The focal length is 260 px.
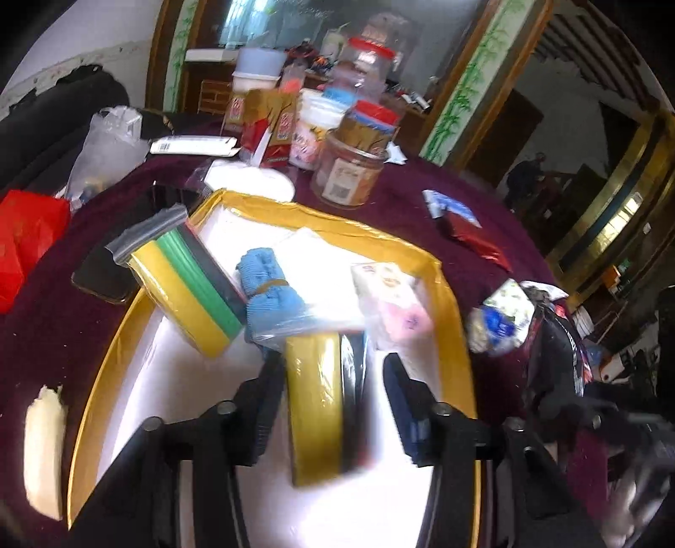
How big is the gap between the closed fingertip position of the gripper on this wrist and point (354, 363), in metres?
0.02

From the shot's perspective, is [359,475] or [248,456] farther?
[359,475]

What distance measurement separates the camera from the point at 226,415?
7.2cm

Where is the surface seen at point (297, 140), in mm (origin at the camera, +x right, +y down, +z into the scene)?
(-52, -220, 331)

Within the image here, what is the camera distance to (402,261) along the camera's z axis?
0.25 metres

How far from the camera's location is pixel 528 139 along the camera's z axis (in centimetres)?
310.3

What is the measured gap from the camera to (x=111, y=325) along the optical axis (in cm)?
13.9

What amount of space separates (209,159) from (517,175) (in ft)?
11.42

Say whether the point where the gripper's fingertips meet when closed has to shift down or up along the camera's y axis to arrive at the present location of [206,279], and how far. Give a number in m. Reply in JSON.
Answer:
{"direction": "up", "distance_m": 0.042}

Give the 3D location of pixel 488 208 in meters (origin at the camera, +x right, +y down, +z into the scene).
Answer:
(0.429, -0.229, 0.597)

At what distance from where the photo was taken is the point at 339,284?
0.21 meters

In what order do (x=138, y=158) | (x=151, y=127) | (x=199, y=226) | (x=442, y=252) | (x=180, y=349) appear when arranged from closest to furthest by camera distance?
(x=180, y=349), (x=199, y=226), (x=442, y=252), (x=138, y=158), (x=151, y=127)

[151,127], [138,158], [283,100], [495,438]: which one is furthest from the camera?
[151,127]

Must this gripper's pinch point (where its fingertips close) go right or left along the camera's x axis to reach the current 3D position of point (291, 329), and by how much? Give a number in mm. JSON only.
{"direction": "left", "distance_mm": 24}

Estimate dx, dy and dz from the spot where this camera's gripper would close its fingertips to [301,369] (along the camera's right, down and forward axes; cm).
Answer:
(-1.7, 0.8, 0.7)

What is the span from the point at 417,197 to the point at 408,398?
42.8 cm

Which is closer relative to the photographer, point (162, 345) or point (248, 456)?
point (248, 456)

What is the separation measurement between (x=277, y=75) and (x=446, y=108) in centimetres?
118.2

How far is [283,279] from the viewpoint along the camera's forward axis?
0.586ft

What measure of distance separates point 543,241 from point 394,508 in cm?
348.9

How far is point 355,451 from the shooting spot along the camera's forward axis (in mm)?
128

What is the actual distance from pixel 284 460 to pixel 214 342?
0.09 m

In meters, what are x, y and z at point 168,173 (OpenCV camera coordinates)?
(-0.207, -0.147, 0.253)

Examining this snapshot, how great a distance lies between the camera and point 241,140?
0.31m

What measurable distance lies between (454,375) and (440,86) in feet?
4.29

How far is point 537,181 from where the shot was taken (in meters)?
2.23

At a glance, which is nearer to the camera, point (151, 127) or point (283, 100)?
point (283, 100)
